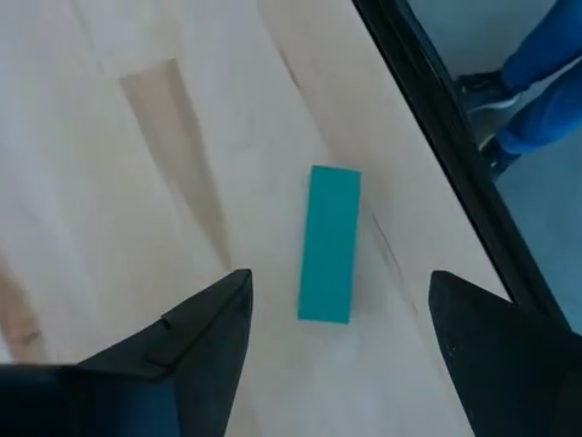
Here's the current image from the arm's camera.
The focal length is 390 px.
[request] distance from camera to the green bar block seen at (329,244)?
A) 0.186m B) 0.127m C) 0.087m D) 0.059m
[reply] A
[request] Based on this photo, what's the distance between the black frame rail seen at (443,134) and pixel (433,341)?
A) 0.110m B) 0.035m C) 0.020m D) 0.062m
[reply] A
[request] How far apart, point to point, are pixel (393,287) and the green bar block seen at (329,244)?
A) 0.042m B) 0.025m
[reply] A
